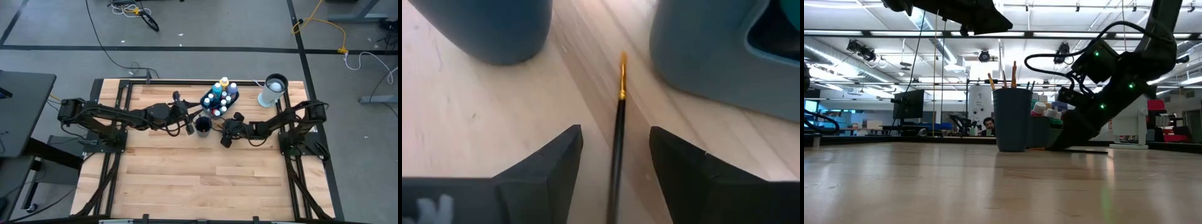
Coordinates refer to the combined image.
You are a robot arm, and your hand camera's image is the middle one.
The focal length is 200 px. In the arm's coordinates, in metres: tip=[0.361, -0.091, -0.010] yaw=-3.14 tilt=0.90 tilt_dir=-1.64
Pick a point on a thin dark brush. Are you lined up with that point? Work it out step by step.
Thin dark brush: pixel (618, 134)
Going straight down, the gripper lands at: (619, 147)
Error right in the image ≈ 0.000 m
Error up in the image ≈ 0.006 m
Image right, in the arm's axes = (cos(yaw), sin(yaw)) = (cos(-3.14), sin(-3.14)) = (-1.000, -0.002)
Image up, in the arm's axes = (-sin(yaw), cos(yaw)) = (0.002, -1.000)
Move = error right * image right + error up * image up = 0.000 * (-1.000, -0.002) + 0.006 * (0.002, -1.000) = (0.000, -0.006) m
Target = tip + move = (0.361, -0.091) + (0.000, -0.006) = (0.361, -0.097) m
Length of the move = sqrt(0.000^2 + (-0.006)^2) = 0.006 m
Lined up (within 0.02 m)? 0.006 < 0.02, so yes
